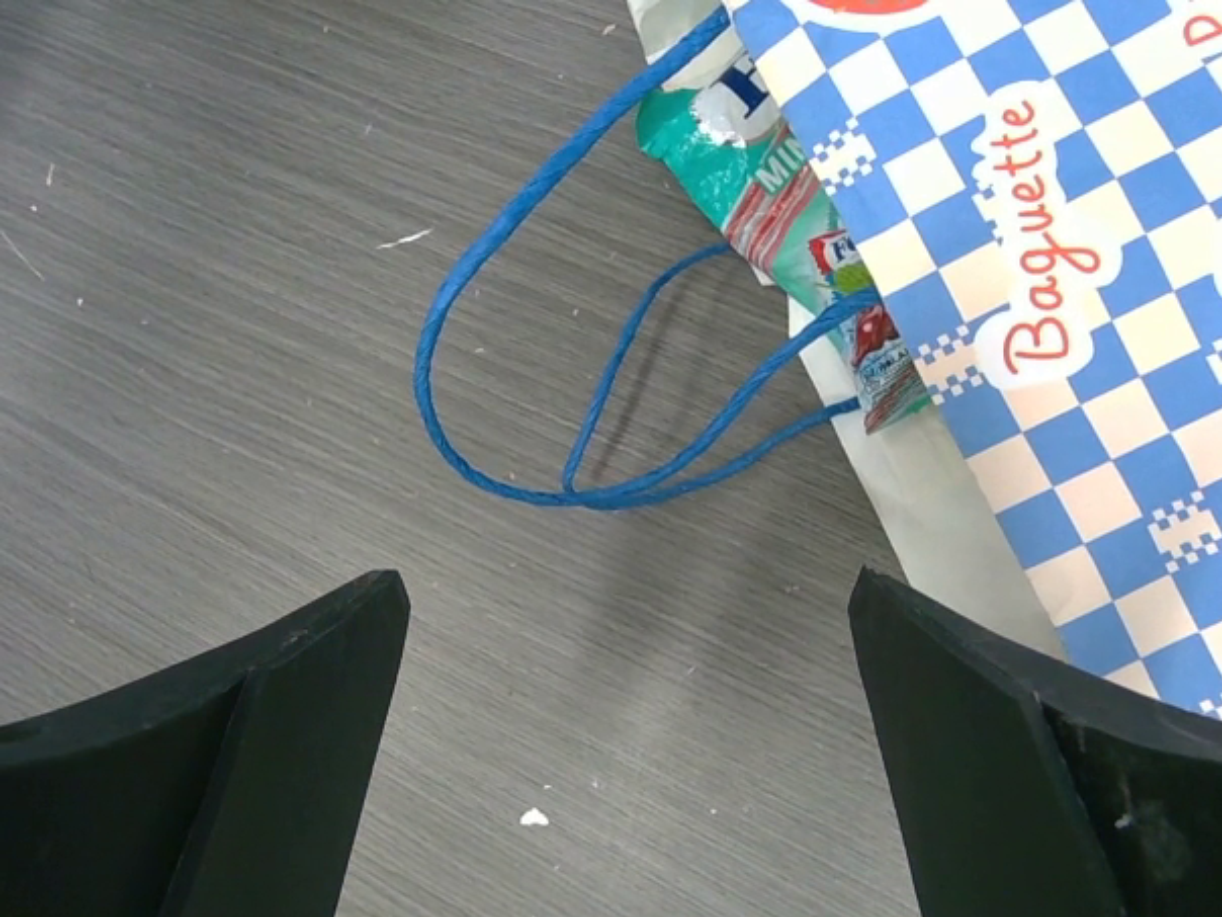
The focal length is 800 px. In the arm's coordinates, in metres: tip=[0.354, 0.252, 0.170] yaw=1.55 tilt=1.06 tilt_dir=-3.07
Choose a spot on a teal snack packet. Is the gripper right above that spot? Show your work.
Teal snack packet: pixel (777, 193)
Going straight down, the gripper lands at: (695, 613)
Offset right in the picture ≈ 0.035 m
Offset up in the picture ≈ 0.145 m
Picture right, in the arm's axes = (cos(yaw), sin(yaw)) = (cos(1.55), sin(1.55)) = (0.021, 1.000)
Picture up, in the arm's axes = (-sin(yaw), cos(yaw)) = (-1.000, 0.021)
Move = offset right × picture right + offset up × picture up = 0.035 × (0.021, 1.000) + 0.145 × (-1.000, 0.021) = (-0.144, 0.038) m
New position = tip + move = (0.354, 0.252) + (-0.144, 0.038) = (0.210, 0.290) m
Distance to move = √((-0.144)² + 0.038²) = 0.149 m
Lined up (within 0.02 m)? 0.149 ≥ 0.02, so no
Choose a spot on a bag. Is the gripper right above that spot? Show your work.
Bag: pixel (1075, 304)
Going straight down, the gripper lands at: (695, 613)
Offset right in the picture ≈ 0.087 m
Offset up in the picture ≈ 0.054 m
Picture right, in the arm's axes = (cos(yaw), sin(yaw)) = (cos(1.55), sin(1.55)) = (0.021, 1.000)
Picture up, in the arm's axes = (-sin(yaw), cos(yaw)) = (-1.000, 0.021)
Move = offset right × picture right + offset up × picture up = 0.087 × (0.021, 1.000) + 0.054 × (-1.000, 0.021) = (-0.052, 0.088) m
New position = tip + move = (0.354, 0.252) + (-0.052, 0.088) = (0.302, 0.340) m
Distance to move = √((-0.052)² + 0.088²) = 0.102 m
Lined up (within 0.02 m)? 0.102 ≥ 0.02, so no
